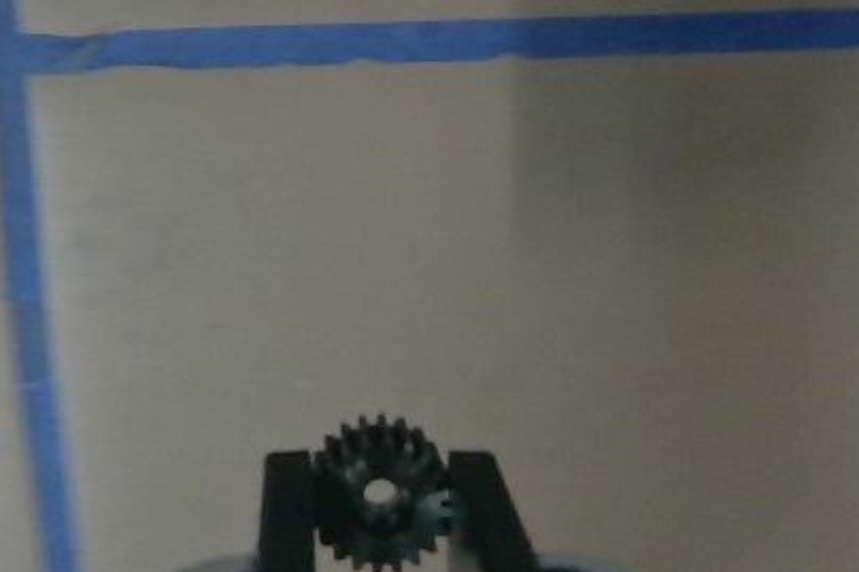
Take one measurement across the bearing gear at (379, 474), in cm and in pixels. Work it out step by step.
True size ~ 2.1 cm
Endpoints: (375, 424), (389, 566)
Size in pixels = sqrt((389 - 375)**2 + (566 - 424)**2) = 143 px
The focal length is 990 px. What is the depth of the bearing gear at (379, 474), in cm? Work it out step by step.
Distance = focal length * true size / size in pixels = 990 * 2.1 / 143 = 14.5 cm
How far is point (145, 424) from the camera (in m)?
0.261
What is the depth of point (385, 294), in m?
0.254
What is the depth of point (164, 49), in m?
0.240
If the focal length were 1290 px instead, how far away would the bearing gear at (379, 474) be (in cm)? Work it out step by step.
Distance = focal length * true size / size in pixels = 1290 * 2.1 / 143 = 18.9 cm
